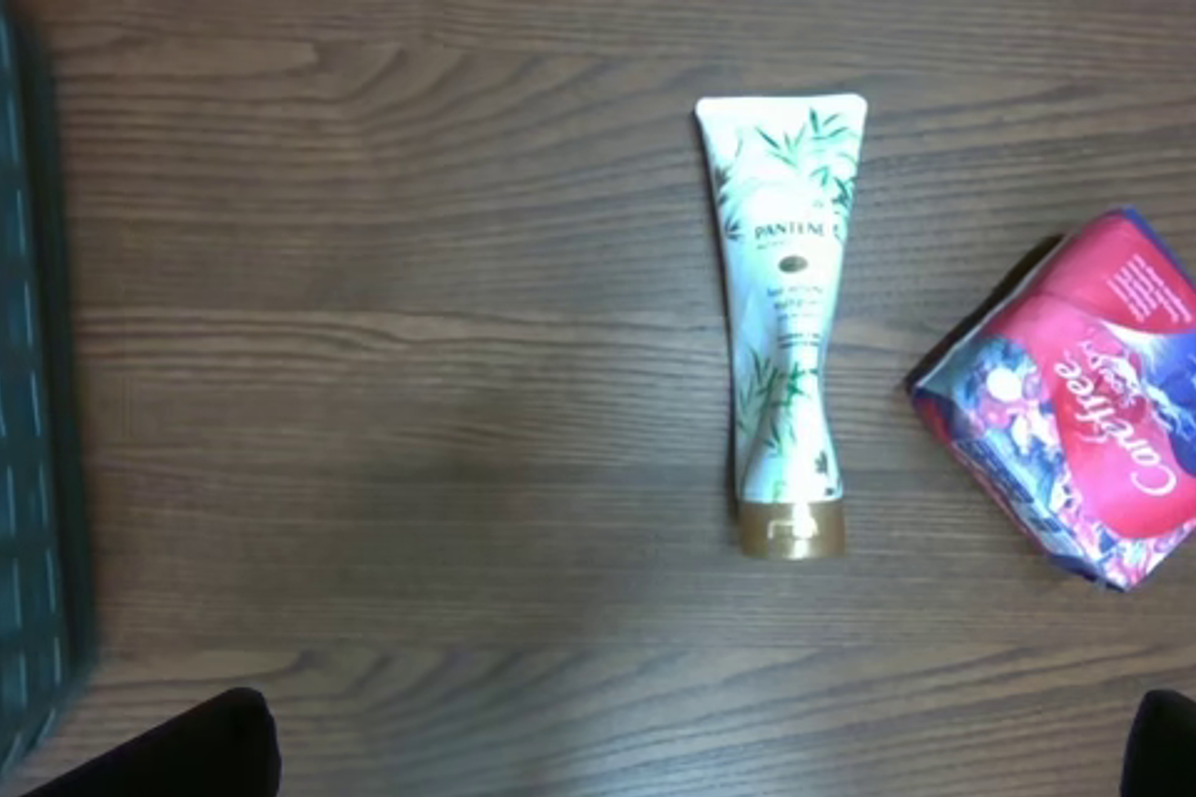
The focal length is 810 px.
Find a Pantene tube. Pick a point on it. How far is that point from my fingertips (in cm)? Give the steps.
Where the fingertips would meet: pixel (677, 737), depth ≈ 9.5 cm
Pantene tube: pixel (778, 140), depth ≈ 36.3 cm
Forward = object depth - fingertip depth = 36.3 - 9.5 = 26.8 cm
Right of the fingertips ≈ 4.3 cm
Down from the fingertips ≈ -17.4 cm
Total distance = √(forward² + right² + down²) = √(26.8² + 4.3² + (-17.4)²) = 32.2 cm
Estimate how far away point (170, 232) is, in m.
0.369
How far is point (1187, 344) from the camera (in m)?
0.352
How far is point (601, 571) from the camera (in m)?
0.396
